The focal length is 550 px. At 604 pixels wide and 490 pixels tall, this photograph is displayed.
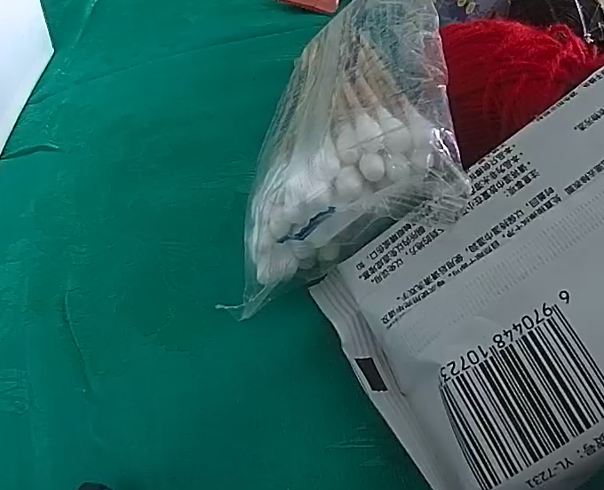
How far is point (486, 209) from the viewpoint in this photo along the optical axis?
0.114m

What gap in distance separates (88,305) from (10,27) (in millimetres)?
173

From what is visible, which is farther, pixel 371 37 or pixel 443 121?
pixel 371 37

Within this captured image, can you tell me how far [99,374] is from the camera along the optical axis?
0.133 meters

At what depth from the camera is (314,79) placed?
163 mm

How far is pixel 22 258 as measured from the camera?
0.168 meters

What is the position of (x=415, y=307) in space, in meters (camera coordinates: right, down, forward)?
(0.024, 0.013, 0.115)

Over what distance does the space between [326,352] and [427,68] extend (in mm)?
77

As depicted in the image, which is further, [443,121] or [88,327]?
[88,327]

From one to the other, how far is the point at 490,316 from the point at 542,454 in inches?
1.16

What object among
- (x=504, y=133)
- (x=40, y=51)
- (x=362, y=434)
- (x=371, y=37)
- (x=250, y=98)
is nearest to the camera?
(x=362, y=434)

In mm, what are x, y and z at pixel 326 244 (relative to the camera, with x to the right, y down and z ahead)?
(6, 0, 132)

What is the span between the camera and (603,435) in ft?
0.265

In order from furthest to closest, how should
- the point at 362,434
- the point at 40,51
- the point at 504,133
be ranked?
the point at 40,51
the point at 504,133
the point at 362,434

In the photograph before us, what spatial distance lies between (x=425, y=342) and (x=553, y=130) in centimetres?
5.7

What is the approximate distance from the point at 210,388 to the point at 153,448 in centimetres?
2.1

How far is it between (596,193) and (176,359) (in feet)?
0.351

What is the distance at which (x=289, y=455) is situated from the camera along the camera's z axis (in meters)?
0.114

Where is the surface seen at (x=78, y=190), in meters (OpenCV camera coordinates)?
(-0.083, -0.022, 0.191)

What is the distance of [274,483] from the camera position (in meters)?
0.110

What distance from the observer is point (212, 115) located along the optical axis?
8.55 inches

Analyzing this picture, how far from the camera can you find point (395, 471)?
0.109 meters

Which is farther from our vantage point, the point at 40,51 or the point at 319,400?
the point at 40,51
